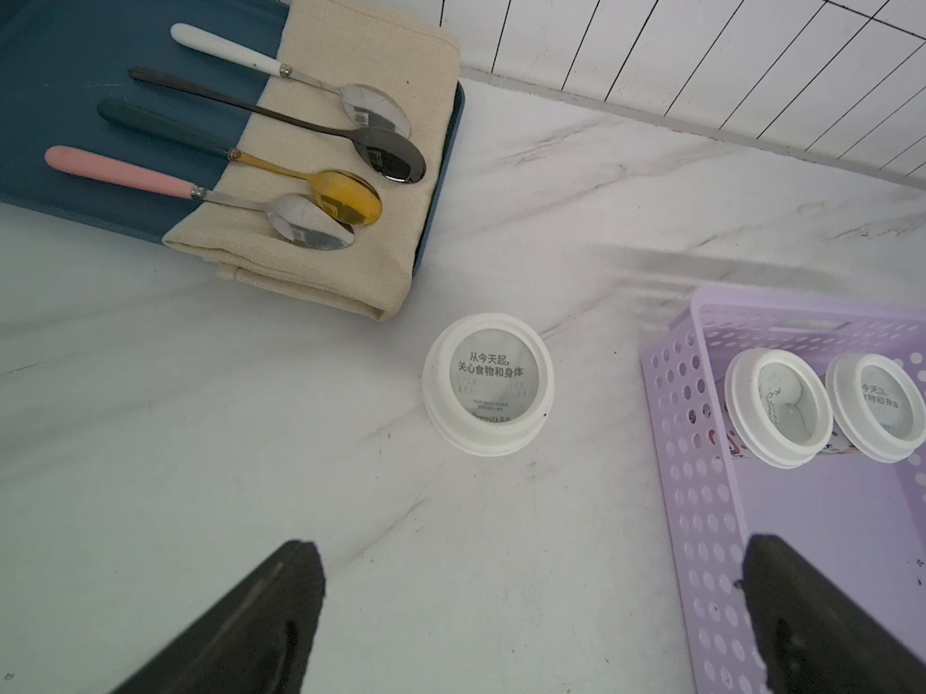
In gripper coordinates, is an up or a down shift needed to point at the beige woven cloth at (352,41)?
Go up.
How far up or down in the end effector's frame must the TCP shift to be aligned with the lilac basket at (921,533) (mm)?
It's 238 mm down in the gripper's frame.
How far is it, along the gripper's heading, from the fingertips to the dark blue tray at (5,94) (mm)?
249 mm or so.
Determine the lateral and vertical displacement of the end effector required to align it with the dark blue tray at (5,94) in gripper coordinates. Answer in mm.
Move 326 mm left and 68 mm up.
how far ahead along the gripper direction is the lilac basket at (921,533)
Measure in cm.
18.5 cm ahead.
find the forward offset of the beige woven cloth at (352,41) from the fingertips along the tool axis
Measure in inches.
13.7 in or so.
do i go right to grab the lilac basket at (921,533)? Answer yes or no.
yes
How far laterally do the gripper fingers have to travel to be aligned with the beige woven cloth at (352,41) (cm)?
Probably 13.2 cm left.
